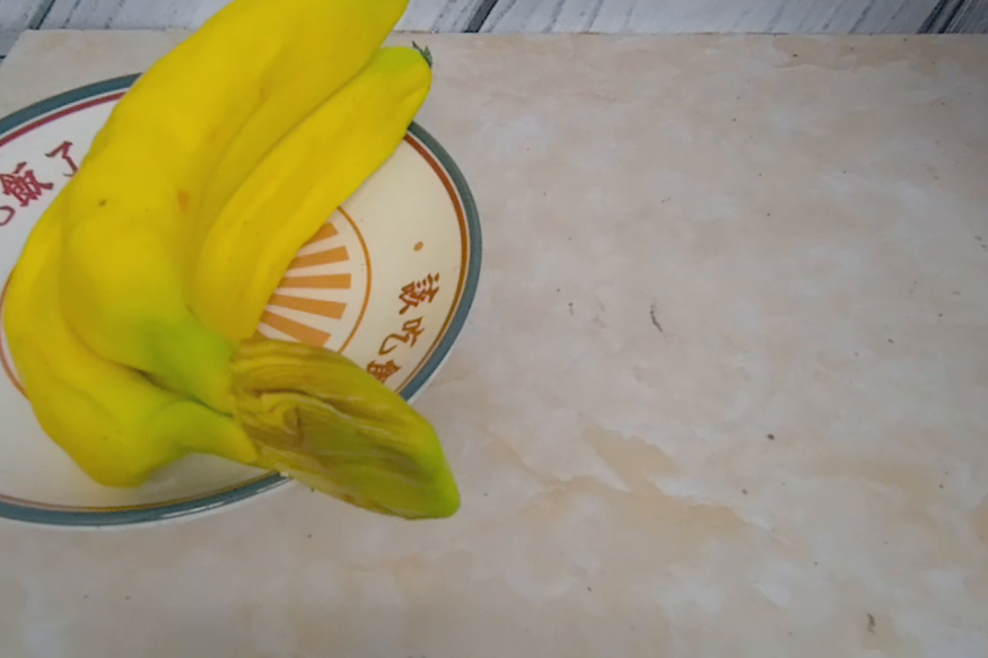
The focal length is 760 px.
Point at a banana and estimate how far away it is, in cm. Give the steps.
Position in the image: (341, 141)
Endpoints: (267, 152), (336, 206)
Apparent size = √((336 - 267)² + (206 - 152)²) = 88 px
Real size ≈ 2.9 cm
Distance = focal length × real size / apparent size = 760 × 2.9 / 88 = 25.0 cm
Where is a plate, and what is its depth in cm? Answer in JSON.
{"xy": [372, 297], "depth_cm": 24.7}
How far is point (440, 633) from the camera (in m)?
0.190
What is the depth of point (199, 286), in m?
0.197
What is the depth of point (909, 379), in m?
0.236
